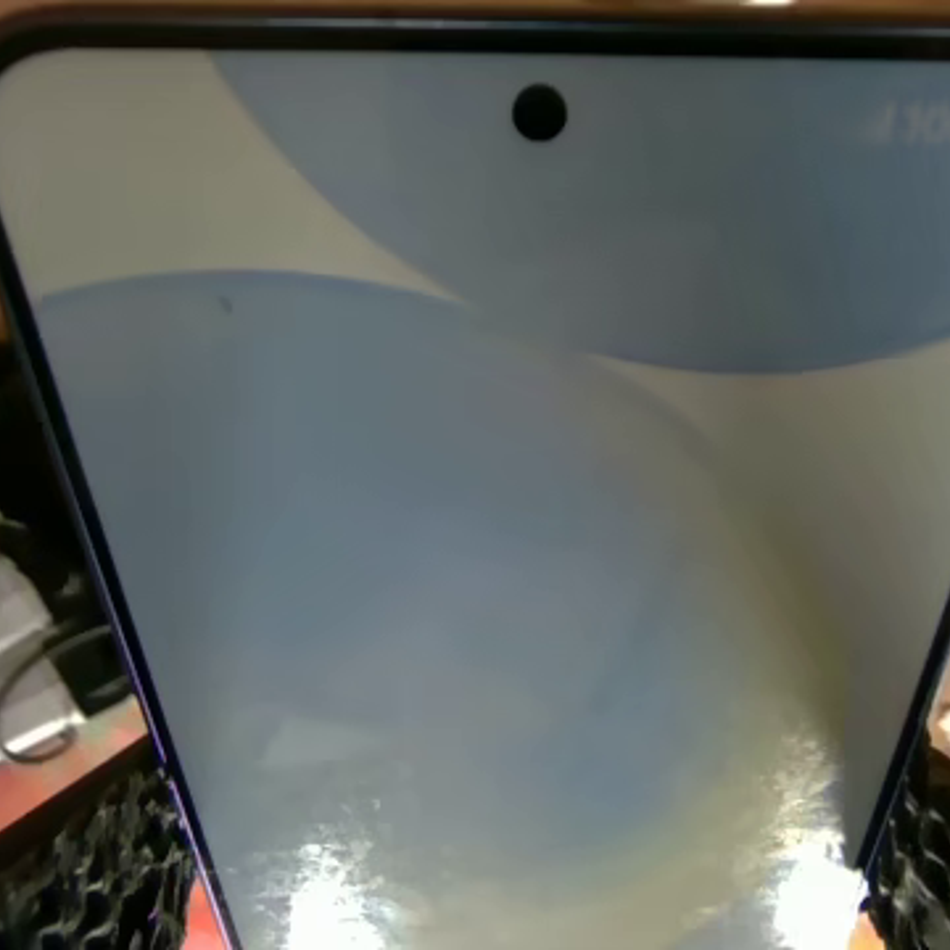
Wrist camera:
For the phone seen at 539,317, give the up-or-down offset from the gripper's boresight in the wrist image. I need it in cm. Return JSON. Count up as positive.
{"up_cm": 5.6}
What's the depth of the phone seen at 539,317 in this frame? I need it in cm. Return JSON.
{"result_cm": 6.0}
